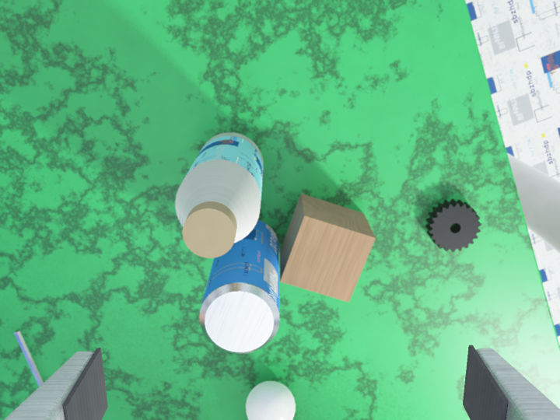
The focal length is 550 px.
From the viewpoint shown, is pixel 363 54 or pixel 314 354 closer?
pixel 363 54

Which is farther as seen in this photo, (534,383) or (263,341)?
(534,383)

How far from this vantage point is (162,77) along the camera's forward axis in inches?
17.24

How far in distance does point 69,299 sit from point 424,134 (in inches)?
13.66

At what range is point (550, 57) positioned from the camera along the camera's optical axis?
131.9 cm

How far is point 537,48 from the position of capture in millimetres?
1313

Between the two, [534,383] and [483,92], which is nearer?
[483,92]

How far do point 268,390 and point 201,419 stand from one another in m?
0.092

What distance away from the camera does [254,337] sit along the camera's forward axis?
14.24 inches

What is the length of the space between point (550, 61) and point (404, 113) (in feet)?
3.510

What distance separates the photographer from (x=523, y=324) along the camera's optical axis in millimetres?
513

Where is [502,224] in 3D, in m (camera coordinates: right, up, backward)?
(0.196, -0.013, -0.481)

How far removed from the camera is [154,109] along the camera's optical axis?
0.446 m

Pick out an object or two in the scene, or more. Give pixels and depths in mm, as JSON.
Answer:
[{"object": "can", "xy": [243, 294], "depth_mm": 351}, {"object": "gear", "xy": [460, 228], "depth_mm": 466}, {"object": "bottle", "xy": [221, 194], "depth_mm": 327}, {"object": "block", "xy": [325, 248], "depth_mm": 424}]

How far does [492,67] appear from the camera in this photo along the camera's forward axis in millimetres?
1326

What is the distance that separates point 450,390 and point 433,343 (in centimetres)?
5.7

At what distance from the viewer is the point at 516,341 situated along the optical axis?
1.702ft

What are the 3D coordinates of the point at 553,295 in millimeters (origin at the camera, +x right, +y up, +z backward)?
(762, -237, -1525)
